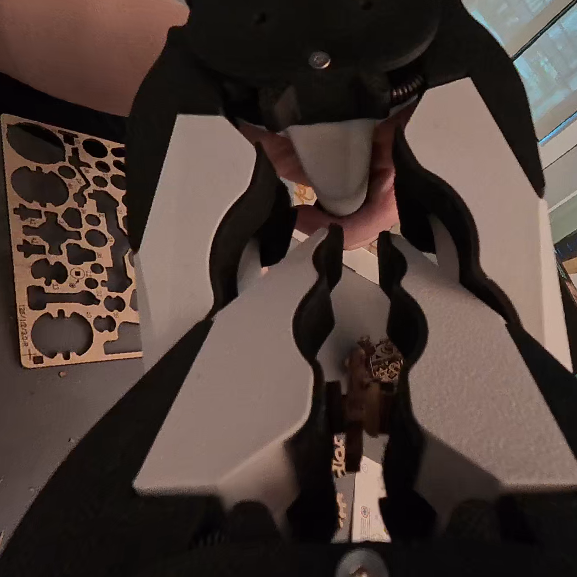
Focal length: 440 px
In terms of distance to the camera, between point (46, 247) and point (474, 140) the larger belongs to point (46, 247).
Relative to the camera, point (33, 141) sits at a depth of 0.337m.
Point (560, 236) sits 3.240m from the camera.
The depth of point (181, 377) is 0.087m.
As the crow flies, point (560, 236) to point (372, 395) is 3.884m.
